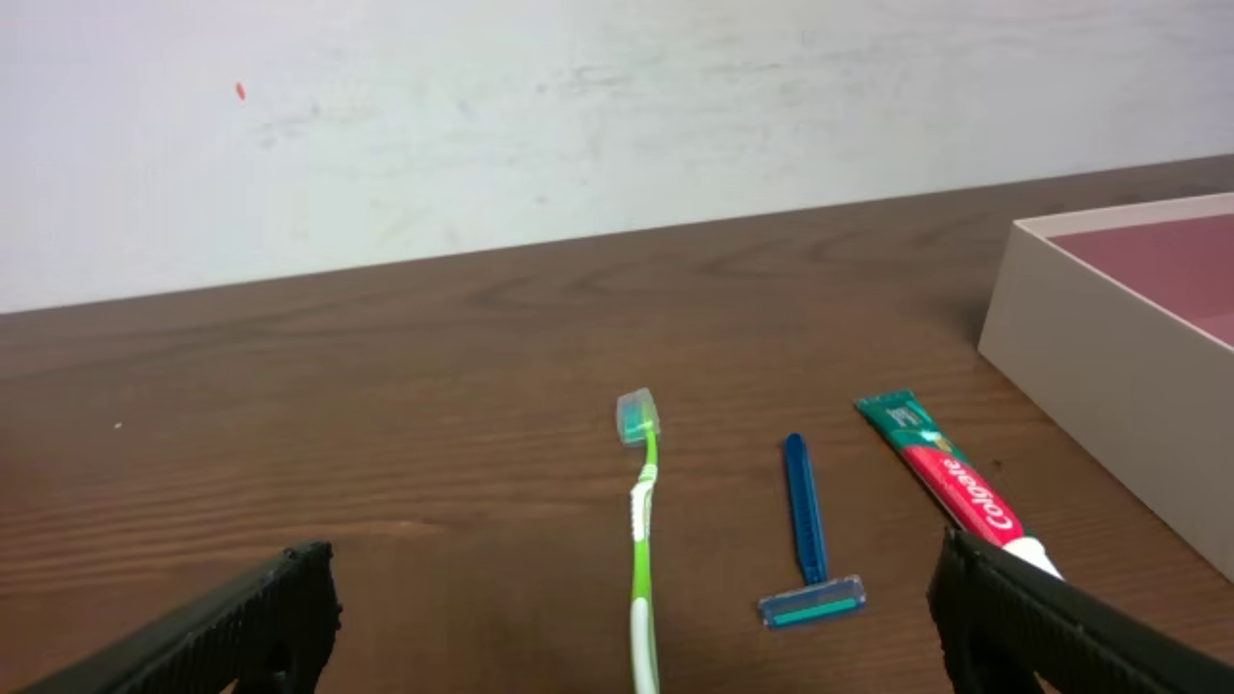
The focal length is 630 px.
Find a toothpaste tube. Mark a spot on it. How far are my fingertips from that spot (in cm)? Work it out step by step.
Where the fingertips would meet: at (615, 570), depth ≈ 9.5 cm
Toothpaste tube: at (893, 411), depth ≈ 35.1 cm
Forward = object depth - fingertip depth = 35.1 - 9.5 = 25.6 cm
Right of the fingertips ≈ 15.4 cm
Down from the fingertips ≈ 0.2 cm
Straight-line distance = √(forward² + right² + down²) = √(25.6² + 15.4² + 0.2²) = 29.9 cm
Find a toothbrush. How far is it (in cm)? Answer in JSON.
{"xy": [637, 405], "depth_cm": 37.4}
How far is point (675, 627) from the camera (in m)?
0.266
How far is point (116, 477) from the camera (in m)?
0.377
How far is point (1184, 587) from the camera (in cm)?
26.3
